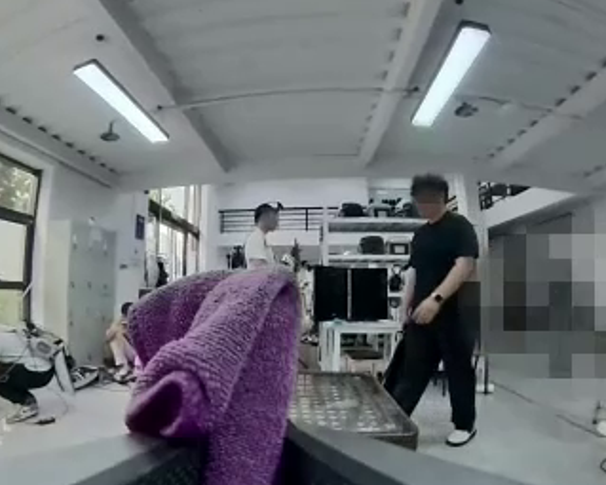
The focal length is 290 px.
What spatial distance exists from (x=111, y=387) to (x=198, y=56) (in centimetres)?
324.3

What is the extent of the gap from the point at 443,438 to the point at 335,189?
180.52 inches

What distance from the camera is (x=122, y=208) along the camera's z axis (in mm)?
4373

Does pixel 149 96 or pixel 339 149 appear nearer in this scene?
pixel 149 96

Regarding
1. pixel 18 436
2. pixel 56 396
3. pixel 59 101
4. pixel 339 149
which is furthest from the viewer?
pixel 339 149

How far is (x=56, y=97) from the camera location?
83.67 inches

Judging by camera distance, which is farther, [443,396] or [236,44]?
[443,396]

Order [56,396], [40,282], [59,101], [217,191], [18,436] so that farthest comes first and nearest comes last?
[217,191] → [40,282] → [59,101] → [56,396] → [18,436]

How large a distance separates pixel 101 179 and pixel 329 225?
11.246ft

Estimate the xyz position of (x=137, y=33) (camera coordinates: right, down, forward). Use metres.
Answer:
(-1.101, -1.557, 1.657)

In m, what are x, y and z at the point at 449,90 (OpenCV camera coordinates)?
(1.150, -1.178, 2.095)

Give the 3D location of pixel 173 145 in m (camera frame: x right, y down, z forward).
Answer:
(-1.665, -1.332, 3.533)

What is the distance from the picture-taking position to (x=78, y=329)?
2666mm

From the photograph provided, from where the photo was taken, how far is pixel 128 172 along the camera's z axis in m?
4.08

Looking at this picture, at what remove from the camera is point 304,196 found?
5699 millimetres

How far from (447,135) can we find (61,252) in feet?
16.15

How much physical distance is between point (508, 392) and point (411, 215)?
2262 mm

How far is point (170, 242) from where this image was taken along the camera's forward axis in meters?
5.12

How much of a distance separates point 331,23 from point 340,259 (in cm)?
235.7

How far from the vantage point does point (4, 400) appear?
1.43 meters

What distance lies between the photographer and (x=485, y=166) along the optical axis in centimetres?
401.8

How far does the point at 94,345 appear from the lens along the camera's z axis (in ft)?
9.46
